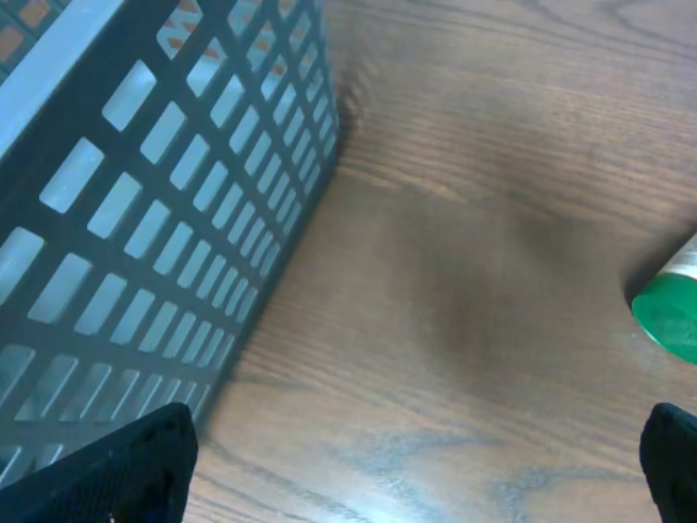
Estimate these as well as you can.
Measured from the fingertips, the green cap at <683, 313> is 269 mm away.
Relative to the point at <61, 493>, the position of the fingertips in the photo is higher.
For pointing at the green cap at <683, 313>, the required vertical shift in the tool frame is down.
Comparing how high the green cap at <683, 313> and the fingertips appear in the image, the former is higher.
